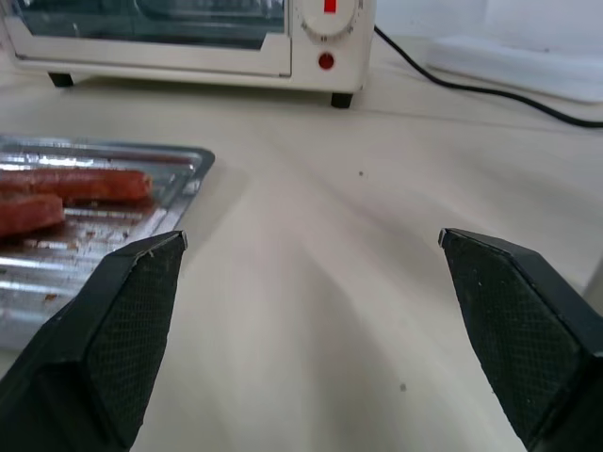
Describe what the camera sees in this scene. A pale tabletop is seen between two dark gripper fingers. On the left is a shiny metal tray holding reddish-brown, sausage-like pieces of food. At the back stands a white appliance with a glass front, and a black cable runs off to the right.
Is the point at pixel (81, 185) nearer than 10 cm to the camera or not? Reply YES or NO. NO
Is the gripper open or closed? Open
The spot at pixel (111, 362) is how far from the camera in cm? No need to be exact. roughly 6 cm
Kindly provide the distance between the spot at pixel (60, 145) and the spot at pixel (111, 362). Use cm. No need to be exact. roughly 21 cm
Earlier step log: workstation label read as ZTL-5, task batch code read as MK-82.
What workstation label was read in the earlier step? The workstation label was read as ZTL-5.
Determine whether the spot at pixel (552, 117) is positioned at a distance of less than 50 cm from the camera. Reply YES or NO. YES
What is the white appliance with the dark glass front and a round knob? A toaster oven
